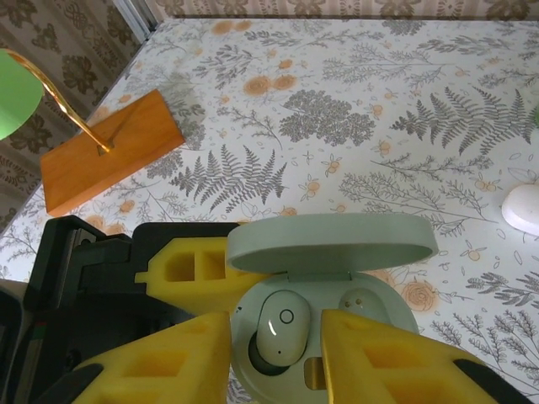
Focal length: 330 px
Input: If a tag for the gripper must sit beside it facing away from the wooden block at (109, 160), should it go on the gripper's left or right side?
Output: Right
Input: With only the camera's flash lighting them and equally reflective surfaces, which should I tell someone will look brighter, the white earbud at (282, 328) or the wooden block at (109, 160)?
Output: The white earbud
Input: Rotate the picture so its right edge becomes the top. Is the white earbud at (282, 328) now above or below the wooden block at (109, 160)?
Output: Above
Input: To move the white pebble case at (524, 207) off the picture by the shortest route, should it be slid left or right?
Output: Right
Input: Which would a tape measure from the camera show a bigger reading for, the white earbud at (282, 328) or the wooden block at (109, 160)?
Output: The wooden block
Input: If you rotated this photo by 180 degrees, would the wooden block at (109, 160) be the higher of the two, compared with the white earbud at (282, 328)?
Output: No
